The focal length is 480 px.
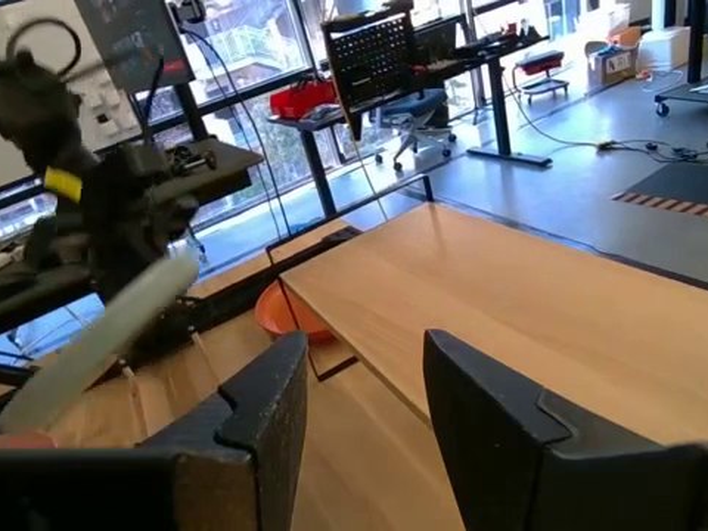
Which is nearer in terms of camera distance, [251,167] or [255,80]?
[251,167]

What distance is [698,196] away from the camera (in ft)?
8.17

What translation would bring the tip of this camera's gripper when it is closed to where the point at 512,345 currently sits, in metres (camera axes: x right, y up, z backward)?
(0.100, -0.034, -0.213)

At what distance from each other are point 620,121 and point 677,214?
1547 millimetres

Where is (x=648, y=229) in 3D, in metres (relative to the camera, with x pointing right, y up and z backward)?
(1.402, 0.172, -2.354)

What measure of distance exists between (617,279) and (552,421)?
33.0cm

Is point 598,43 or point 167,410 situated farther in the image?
point 598,43

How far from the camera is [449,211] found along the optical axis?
0.53 metres

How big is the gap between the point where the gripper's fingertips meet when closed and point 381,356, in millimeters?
242

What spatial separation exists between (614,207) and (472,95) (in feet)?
5.91

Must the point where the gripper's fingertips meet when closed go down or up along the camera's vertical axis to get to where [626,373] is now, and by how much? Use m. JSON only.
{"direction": "down", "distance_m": 0.043}

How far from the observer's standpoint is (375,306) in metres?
0.40

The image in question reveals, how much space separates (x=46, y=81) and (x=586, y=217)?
2.67m

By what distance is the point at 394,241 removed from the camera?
0.50 metres

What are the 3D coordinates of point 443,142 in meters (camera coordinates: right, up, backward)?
(0.710, 0.989, -3.887)

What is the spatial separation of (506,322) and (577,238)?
91.44 inches

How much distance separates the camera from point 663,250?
2179mm

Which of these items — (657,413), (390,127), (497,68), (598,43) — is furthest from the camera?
(598,43)

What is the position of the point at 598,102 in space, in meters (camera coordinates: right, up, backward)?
(2.067, 1.385, -4.165)

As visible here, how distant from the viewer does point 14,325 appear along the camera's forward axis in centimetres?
89.8

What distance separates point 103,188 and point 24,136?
0.245ft

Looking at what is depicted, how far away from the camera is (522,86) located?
4246 mm

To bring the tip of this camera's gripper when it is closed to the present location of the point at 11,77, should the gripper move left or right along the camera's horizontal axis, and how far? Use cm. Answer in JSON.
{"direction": "left", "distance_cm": 29.0}

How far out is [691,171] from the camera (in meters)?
2.74

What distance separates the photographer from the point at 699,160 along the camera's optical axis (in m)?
2.83

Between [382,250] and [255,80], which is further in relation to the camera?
[255,80]

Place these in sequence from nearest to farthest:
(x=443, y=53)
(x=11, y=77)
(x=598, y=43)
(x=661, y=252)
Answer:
(x=11, y=77)
(x=661, y=252)
(x=443, y=53)
(x=598, y=43)
